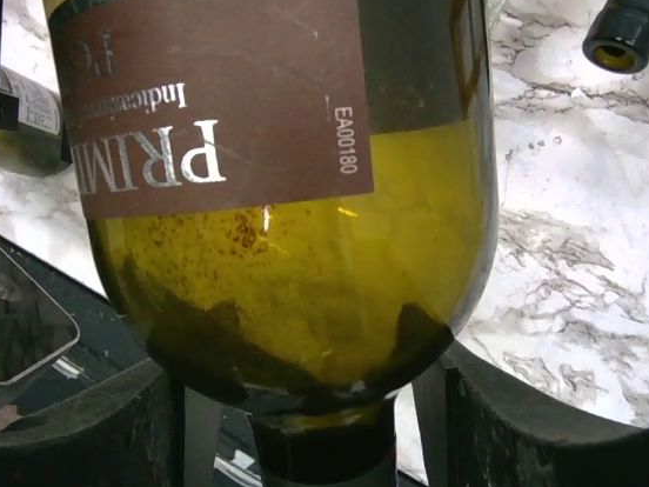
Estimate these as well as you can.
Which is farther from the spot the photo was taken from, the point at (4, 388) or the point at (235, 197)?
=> point at (4, 388)
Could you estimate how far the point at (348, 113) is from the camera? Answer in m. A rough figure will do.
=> 0.07
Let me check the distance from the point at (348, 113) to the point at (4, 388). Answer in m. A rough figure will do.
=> 0.09
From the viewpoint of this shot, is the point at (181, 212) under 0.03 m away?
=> no
